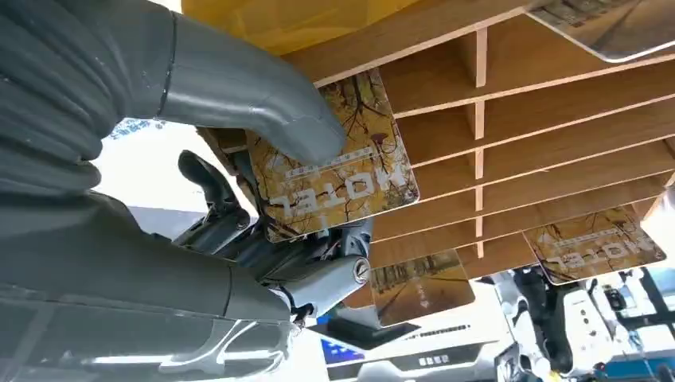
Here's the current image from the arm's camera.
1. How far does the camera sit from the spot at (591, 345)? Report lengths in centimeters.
Roughly 168.0 centimeters
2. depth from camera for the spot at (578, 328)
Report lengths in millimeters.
Roughly 1704 millimeters
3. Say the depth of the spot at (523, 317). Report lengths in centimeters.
Roughly 172.9 centimeters
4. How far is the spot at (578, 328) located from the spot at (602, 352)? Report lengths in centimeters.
Roughly 15.5 centimeters
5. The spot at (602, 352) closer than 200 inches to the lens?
Yes
